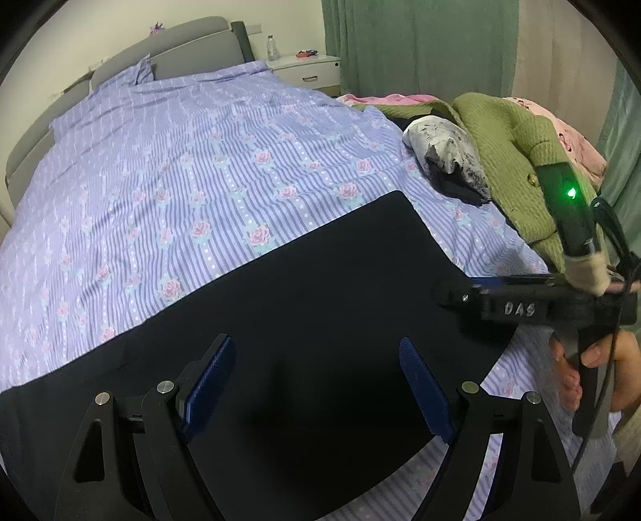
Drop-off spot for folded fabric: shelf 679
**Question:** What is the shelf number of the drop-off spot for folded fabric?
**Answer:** The drop-off spot is shelf 679.

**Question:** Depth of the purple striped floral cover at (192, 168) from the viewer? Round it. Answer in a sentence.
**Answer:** The distance between the lens and the purple striped floral cover at (192, 168) is 30 centimetres.

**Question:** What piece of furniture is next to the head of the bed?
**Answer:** A white nightstand

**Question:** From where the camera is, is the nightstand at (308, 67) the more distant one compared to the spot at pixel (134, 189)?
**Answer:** yes

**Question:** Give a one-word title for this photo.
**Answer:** Bedroom

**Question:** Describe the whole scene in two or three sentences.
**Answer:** A bed with a grey headboard is covered in striped, floral bedding, with a large piece of black fabric spread across it. Some clothes, including a green knitted one, are piled at the far side near green curtains. Black gripper jaws with blue pads are at the bottom, and a hand holds another gripper device on the right.

